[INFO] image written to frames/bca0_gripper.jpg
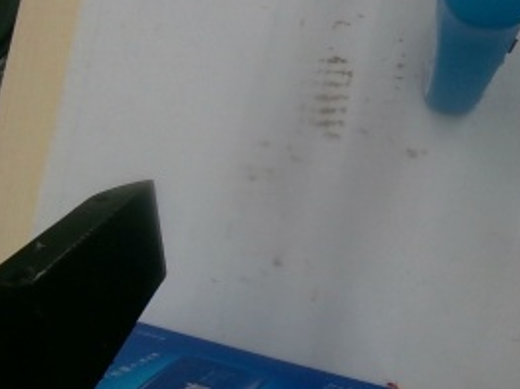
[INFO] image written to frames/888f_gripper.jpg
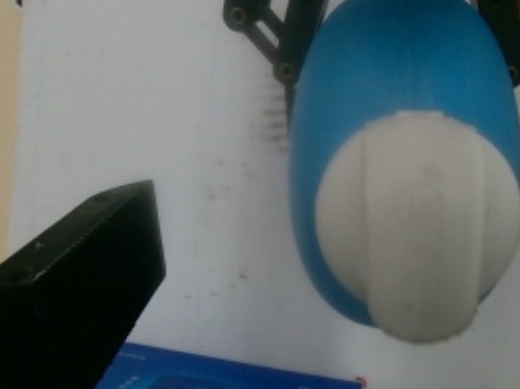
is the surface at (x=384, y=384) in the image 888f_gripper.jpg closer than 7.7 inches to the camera Nope
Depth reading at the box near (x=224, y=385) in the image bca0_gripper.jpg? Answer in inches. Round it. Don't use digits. Twelve inches
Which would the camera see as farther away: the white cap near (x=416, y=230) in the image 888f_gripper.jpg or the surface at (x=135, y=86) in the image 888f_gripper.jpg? The surface at (x=135, y=86) in the image 888f_gripper.jpg
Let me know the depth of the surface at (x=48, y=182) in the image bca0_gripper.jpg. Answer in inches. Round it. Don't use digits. Seventeen inches
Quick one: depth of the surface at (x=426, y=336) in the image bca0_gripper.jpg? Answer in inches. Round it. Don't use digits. Thirteen inches
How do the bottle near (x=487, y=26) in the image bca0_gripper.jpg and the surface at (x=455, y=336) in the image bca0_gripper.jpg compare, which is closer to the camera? The bottle near (x=487, y=26) in the image bca0_gripper.jpg
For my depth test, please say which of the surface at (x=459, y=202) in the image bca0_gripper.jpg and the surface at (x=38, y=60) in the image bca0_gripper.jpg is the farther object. The surface at (x=38, y=60) in the image bca0_gripper.jpg
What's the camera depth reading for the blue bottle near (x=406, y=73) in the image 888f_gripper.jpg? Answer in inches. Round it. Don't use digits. Three inches
